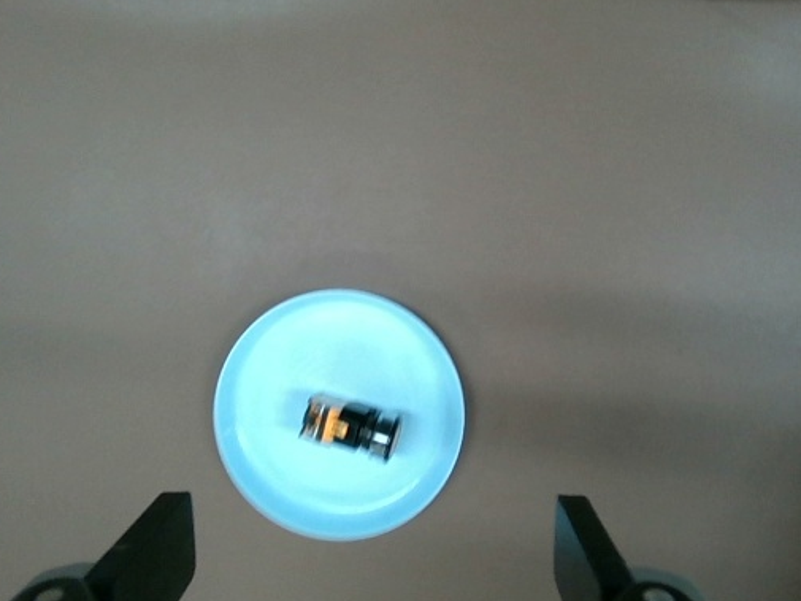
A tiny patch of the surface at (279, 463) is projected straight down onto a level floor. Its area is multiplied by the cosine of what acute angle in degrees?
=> 4
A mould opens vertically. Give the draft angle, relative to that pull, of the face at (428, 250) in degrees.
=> 90
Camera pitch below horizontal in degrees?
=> 85
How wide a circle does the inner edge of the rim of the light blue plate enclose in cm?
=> 18
